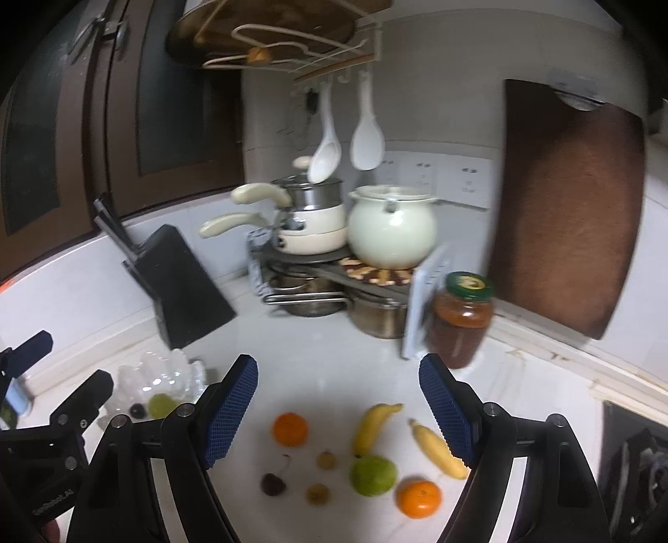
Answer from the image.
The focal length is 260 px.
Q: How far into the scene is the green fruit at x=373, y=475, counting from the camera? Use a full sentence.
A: The camera depth at the green fruit at x=373, y=475 is 21.0 centimeters.
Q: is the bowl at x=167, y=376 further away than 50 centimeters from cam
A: Nope.
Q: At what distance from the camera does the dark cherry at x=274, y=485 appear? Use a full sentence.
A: The distance between the camera and the dark cherry at x=274, y=485 comes out to 21.6 centimeters.
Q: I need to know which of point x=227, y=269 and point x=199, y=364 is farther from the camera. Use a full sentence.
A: Comparing point x=199, y=364 and point x=227, y=269, the more distant object is point x=227, y=269.
